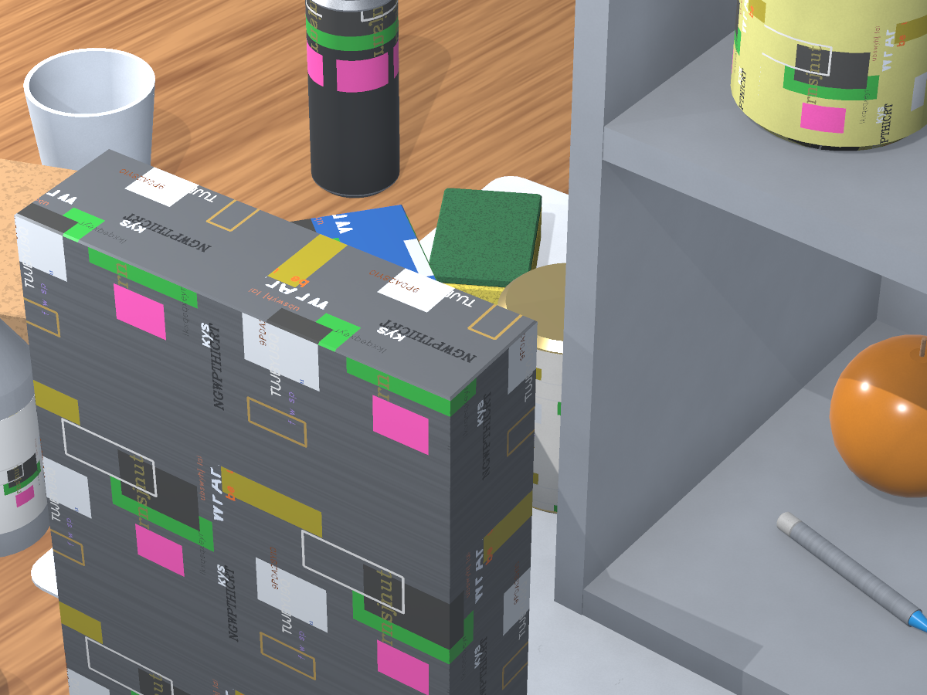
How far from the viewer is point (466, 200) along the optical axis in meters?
1.529

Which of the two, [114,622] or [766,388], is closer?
[114,622]

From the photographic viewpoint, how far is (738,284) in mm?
1303

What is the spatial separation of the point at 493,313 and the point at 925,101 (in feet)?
0.811

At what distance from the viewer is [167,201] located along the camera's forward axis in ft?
3.368

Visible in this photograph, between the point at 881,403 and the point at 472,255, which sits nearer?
the point at 881,403

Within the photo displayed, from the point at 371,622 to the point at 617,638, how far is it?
0.952 ft

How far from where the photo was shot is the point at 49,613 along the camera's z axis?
1.303 metres

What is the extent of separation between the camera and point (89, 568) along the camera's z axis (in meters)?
1.115

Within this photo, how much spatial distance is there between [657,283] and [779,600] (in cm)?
17.3

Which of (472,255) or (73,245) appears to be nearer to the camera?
(73,245)

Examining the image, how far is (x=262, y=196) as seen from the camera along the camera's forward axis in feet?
5.221

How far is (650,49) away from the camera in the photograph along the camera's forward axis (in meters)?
1.139

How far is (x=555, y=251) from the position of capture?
1.545 m

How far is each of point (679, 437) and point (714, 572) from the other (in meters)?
0.068

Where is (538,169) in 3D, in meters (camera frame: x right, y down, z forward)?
(0.045, -0.107, 1.616)

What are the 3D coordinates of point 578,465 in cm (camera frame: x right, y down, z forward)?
(5.4, 5.5, 124.9)

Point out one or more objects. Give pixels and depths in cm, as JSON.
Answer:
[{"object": "sponge", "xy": [486, 240], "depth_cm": 149.7}]
